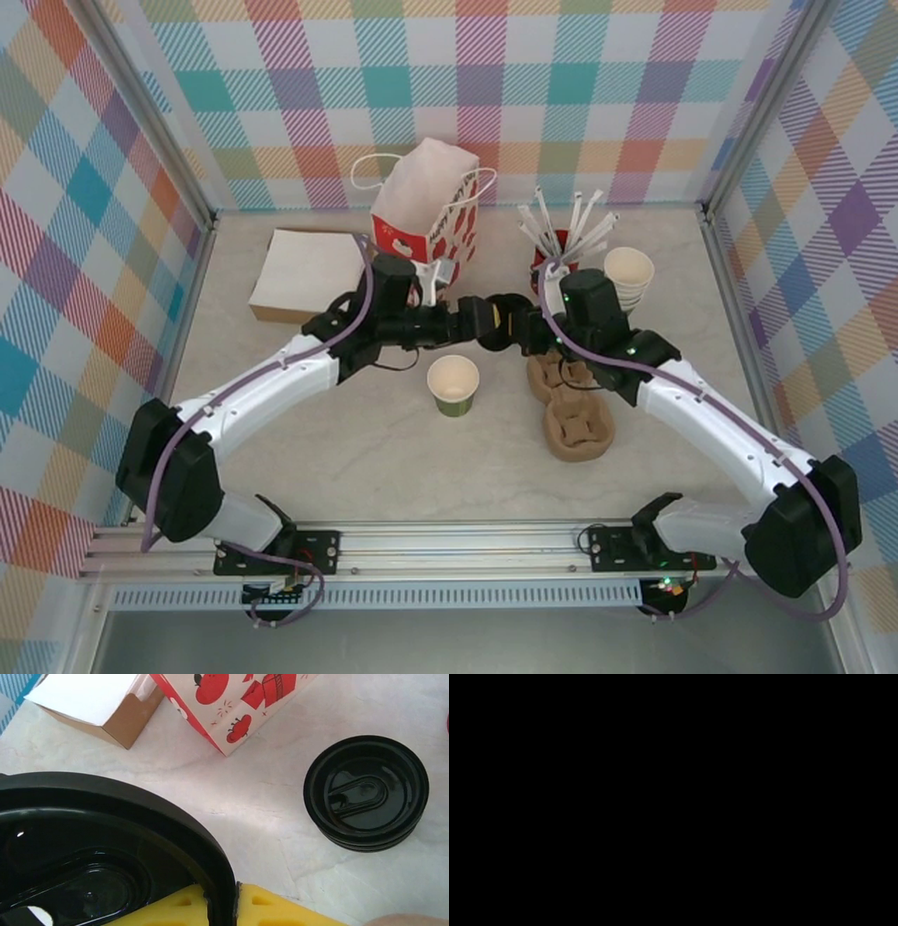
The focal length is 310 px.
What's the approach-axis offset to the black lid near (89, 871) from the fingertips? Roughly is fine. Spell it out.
Nine millimetres.

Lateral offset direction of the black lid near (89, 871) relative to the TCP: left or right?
Left.

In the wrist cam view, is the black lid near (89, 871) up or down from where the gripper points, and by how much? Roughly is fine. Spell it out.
Up: four millimetres.

